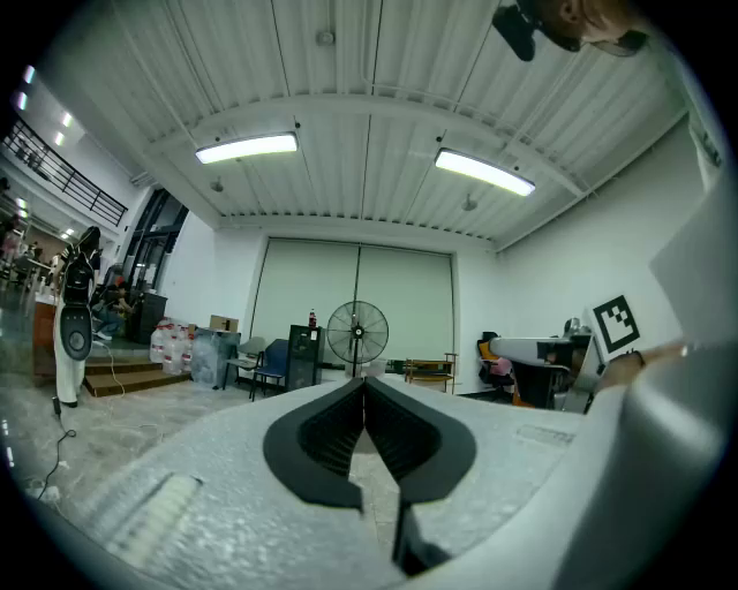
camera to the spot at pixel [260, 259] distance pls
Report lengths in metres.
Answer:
2.843 metres.
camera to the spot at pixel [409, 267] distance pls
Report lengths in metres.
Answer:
3.085 metres.
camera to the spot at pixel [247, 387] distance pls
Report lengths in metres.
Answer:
2.136 metres.
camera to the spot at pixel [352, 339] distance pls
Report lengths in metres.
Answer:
2.174 metres.
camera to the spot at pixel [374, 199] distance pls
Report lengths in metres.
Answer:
2.432 metres.
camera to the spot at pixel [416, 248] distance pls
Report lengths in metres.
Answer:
3.141 metres.
